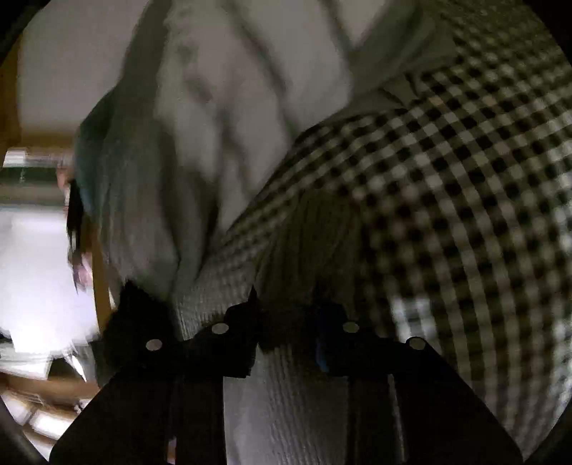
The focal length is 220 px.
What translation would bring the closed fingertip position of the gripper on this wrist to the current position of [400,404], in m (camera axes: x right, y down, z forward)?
(0.033, 0.015, -0.084)

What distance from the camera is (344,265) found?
0.131 meters

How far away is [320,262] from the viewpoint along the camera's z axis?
0.415ft

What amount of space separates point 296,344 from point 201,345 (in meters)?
0.048

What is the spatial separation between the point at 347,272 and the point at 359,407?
89mm

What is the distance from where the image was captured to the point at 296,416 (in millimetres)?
85

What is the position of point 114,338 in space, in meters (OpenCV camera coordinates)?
(-0.308, 0.189, 0.274)

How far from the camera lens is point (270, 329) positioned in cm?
10.1

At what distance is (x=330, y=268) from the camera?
12.7 centimetres

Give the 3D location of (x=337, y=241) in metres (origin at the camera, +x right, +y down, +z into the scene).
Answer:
(0.031, 0.005, 0.135)

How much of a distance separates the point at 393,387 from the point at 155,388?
7.3cm

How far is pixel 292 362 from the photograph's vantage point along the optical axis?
9.3cm

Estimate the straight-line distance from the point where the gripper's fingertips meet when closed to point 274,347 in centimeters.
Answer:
3.7

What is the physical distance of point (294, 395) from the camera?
8.8 cm

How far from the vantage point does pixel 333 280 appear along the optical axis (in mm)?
125

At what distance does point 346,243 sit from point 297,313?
0.055 metres

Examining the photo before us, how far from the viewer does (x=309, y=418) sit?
8.1 cm

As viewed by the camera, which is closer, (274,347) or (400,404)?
(400,404)

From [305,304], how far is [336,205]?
7.0cm

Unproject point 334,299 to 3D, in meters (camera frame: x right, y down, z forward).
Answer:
(0.028, 0.038, 0.121)

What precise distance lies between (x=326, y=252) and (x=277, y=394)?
8.6 cm
